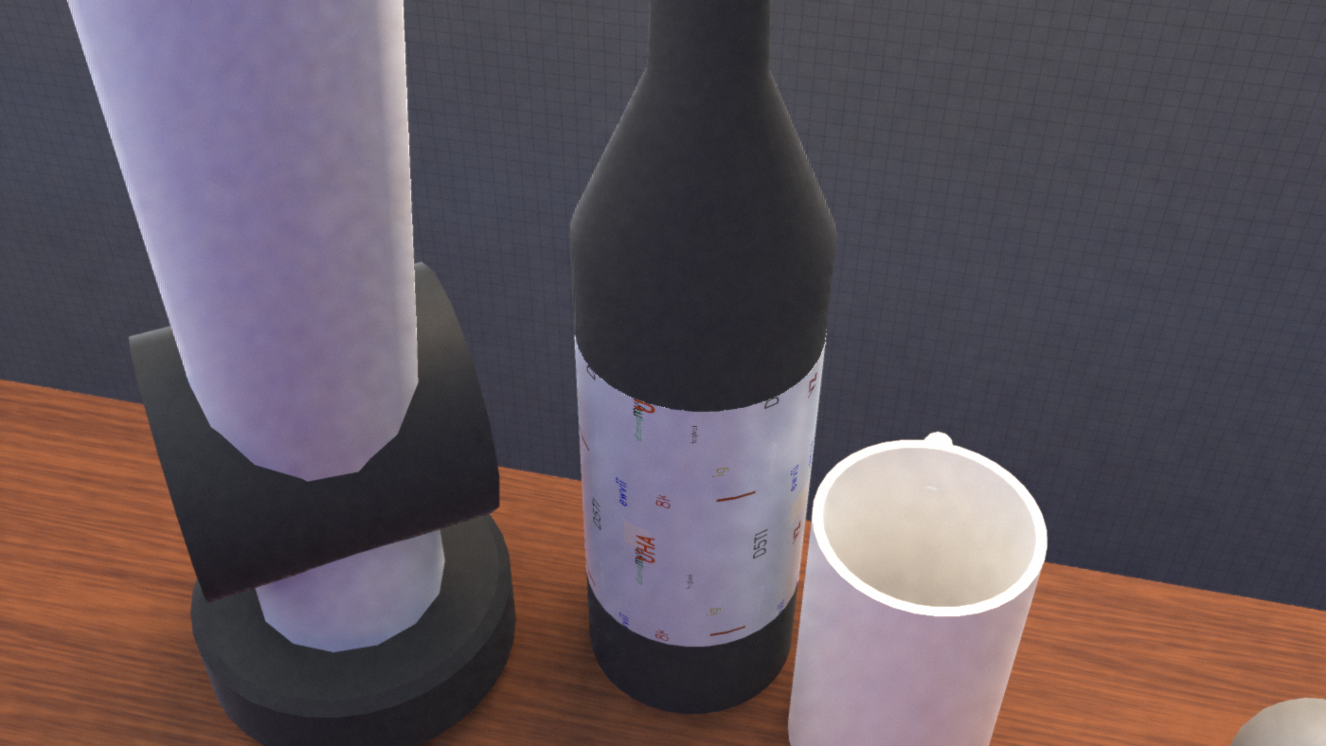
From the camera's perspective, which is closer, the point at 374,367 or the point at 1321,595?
the point at 374,367

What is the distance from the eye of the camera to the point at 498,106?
0.727m

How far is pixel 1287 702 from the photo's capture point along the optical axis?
44.5cm

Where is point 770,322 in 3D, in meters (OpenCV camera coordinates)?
(0.029, -0.014, 0.375)

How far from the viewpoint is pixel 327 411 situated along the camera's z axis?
374 mm

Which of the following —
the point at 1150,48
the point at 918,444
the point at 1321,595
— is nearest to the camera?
the point at 918,444

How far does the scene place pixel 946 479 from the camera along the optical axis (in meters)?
0.444

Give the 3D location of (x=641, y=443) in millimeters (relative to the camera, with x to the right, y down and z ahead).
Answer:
(-6, 21, 407)

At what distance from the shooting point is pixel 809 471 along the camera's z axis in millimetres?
447

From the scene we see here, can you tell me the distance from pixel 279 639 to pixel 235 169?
0.236m

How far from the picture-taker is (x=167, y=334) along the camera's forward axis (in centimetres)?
41.9

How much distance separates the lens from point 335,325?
13.41 inches

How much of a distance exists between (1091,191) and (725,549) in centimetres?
34.4

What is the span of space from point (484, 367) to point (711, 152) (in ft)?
1.719

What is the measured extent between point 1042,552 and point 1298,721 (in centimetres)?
10.6

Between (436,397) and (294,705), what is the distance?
0.404 ft

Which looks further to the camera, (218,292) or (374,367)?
(374,367)

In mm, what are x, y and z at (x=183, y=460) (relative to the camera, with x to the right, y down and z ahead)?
(-135, 25, 392)

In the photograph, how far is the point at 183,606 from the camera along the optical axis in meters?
0.528

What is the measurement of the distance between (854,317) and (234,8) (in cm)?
55.2

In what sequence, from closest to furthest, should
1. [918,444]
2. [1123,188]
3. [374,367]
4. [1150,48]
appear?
[374,367] → [918,444] → [1150,48] → [1123,188]

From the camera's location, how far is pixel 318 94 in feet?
0.894

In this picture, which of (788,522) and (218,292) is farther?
(788,522)
